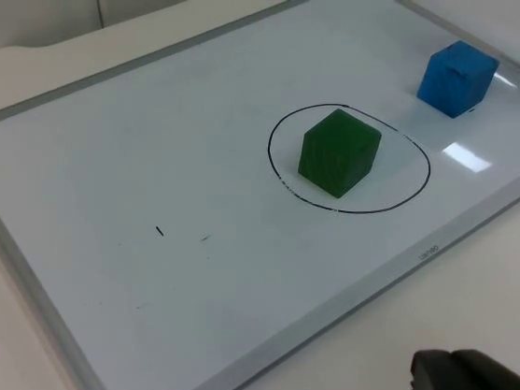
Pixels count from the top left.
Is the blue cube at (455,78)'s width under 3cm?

nope

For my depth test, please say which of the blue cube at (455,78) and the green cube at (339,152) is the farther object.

My answer is the blue cube.

